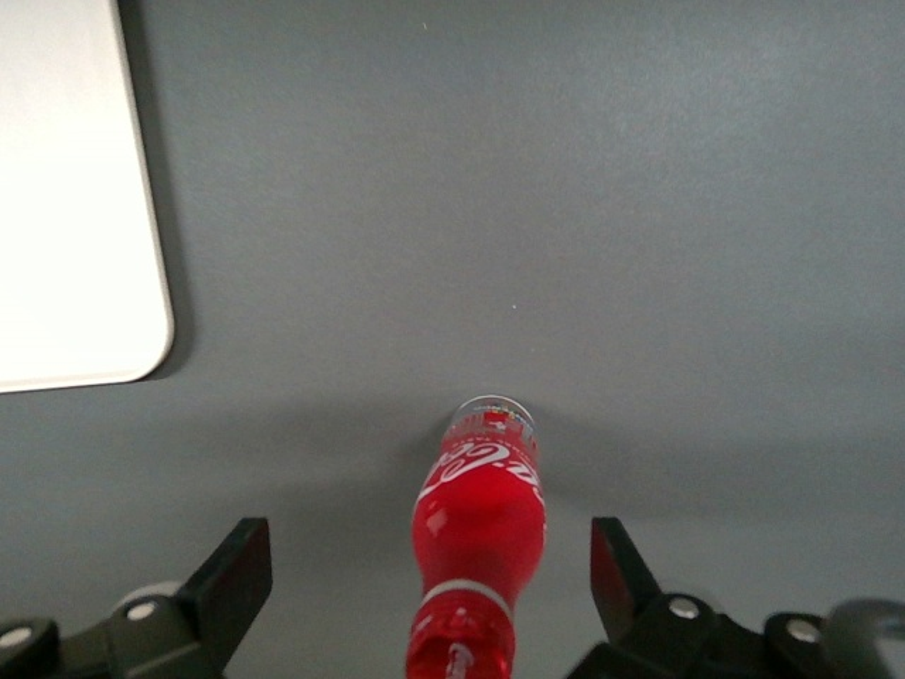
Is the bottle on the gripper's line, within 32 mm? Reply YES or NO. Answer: YES
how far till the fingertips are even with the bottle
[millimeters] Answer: 16 mm
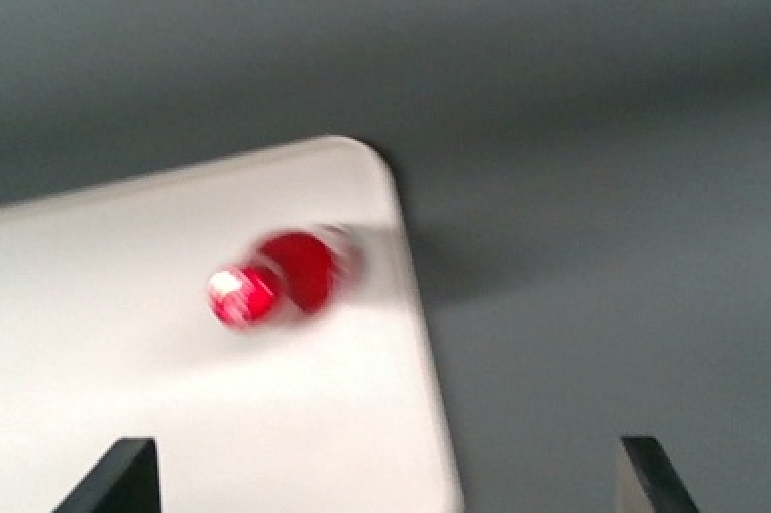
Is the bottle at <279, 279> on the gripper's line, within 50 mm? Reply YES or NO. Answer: NO
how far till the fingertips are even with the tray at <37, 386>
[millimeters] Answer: 336 mm
